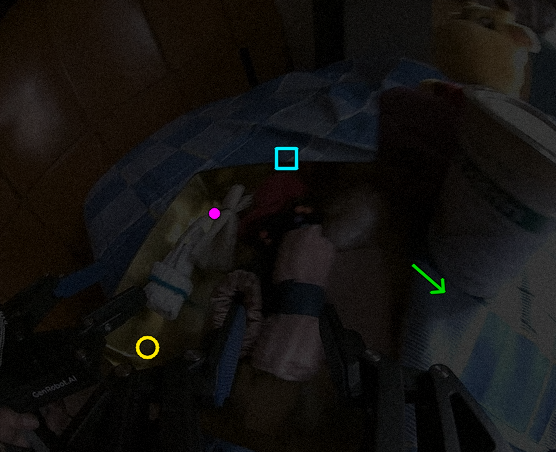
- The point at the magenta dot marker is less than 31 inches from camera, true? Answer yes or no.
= Yes.
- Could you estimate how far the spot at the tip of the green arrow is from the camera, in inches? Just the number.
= 7.2
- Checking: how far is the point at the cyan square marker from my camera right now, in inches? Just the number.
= 15.1
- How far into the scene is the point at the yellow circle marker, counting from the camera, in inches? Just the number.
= 8.5
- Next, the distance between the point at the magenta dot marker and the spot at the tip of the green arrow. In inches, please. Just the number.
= 12.3
